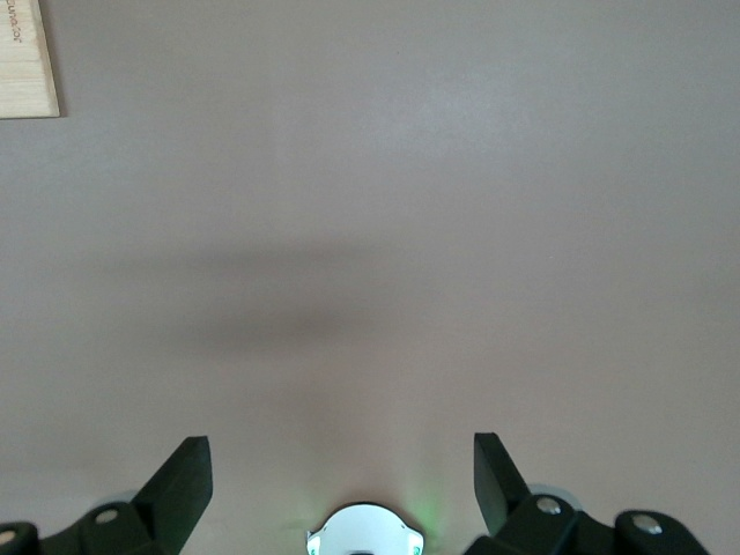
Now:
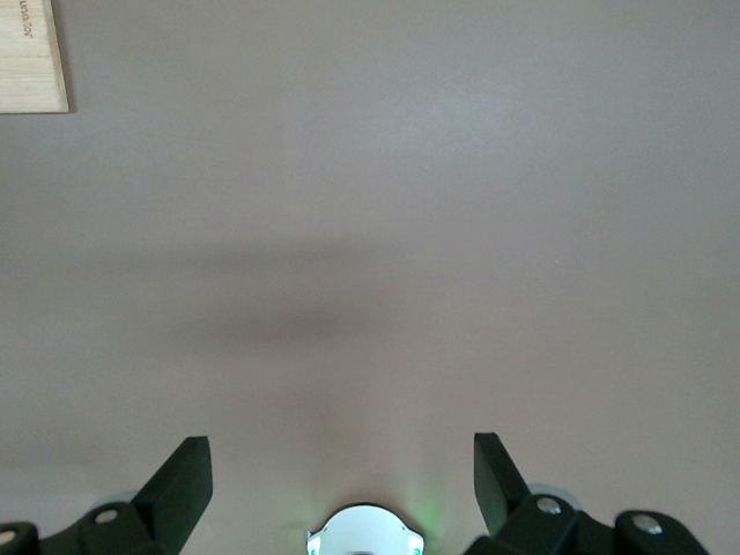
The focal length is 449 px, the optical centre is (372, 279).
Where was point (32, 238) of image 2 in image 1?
[27, 243]
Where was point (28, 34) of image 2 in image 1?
[17, 38]
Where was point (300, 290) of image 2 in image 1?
[294, 290]
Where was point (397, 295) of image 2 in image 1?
[391, 293]
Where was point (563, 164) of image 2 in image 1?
[556, 160]
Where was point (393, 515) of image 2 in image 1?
[393, 513]
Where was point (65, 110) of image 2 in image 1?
[56, 114]
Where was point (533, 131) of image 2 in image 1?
[525, 126]
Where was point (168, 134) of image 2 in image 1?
[159, 137]
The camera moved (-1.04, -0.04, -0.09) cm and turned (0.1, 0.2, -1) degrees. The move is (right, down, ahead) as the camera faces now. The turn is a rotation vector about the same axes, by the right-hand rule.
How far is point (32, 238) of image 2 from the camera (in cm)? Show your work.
Same point in image 1: (27, 243)
Lens distortion: small
Corrected for the turn = (27, 243) rotated by (-0.1, -0.2, 1) degrees = (25, 238)
Shift in x = 25 - 32 = -7 px, too small to triangulate
Depth ≈ 61.9 cm
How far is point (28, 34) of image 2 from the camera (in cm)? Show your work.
Same point in image 1: (17, 38)
Lens distortion: small
Corrected for the turn = (17, 38) rotated by (-0.1, -0.2, 1) degrees = (19, 32)
Shift in x = 19 - 28 = -9 px, too small to triangulate
Depth ≈ 54.9 cm
